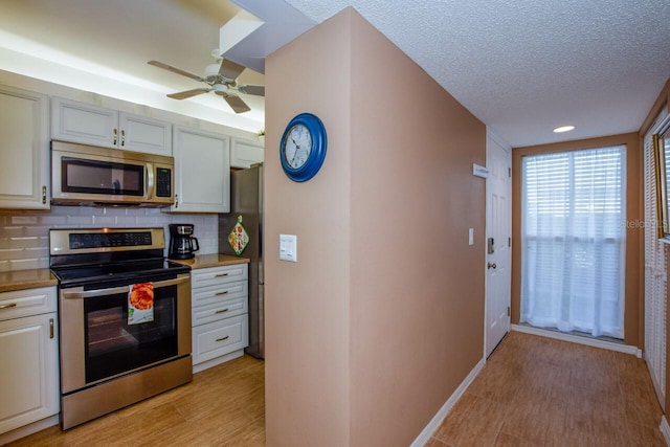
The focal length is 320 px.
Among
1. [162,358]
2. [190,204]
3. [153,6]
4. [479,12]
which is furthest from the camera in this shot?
[190,204]

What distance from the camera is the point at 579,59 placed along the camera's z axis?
1.66 metres

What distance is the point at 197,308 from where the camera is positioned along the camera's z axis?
104 inches

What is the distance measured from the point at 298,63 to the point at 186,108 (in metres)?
2.27

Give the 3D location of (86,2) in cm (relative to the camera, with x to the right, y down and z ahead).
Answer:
(-137, -122, 175)

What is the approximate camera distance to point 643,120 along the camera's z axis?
2650 mm

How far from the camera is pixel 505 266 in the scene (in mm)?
3473

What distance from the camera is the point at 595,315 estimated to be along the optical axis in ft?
10.6

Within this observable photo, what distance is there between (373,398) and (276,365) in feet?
1.63

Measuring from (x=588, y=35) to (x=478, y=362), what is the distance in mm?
2422

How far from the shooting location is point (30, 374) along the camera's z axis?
1.88 metres

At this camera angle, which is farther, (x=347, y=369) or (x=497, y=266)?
(x=497, y=266)

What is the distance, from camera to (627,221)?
3.04 metres

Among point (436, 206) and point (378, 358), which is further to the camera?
point (436, 206)

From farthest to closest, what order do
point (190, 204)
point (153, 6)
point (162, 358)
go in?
point (190, 204) → point (162, 358) → point (153, 6)

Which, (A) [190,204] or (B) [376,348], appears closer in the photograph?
(B) [376,348]

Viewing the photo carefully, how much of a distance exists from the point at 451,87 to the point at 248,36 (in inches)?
50.2

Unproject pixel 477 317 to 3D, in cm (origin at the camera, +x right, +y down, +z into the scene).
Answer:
(120, 79, 267)

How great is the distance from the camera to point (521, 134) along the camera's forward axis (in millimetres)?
3096

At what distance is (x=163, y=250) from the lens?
2.97 meters

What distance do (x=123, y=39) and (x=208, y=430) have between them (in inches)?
103

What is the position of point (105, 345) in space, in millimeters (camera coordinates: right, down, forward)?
(-1519, 810, 2096)

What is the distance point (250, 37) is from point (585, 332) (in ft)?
13.6
